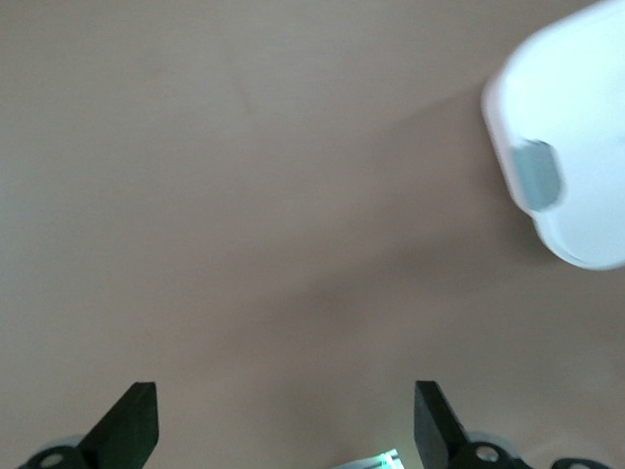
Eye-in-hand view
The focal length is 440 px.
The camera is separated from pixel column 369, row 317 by 606 mm.
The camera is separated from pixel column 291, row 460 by 678 mm.
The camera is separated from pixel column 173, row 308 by 612 mm.
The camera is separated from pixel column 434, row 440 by 124 mm.
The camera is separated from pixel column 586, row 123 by 398 mm.
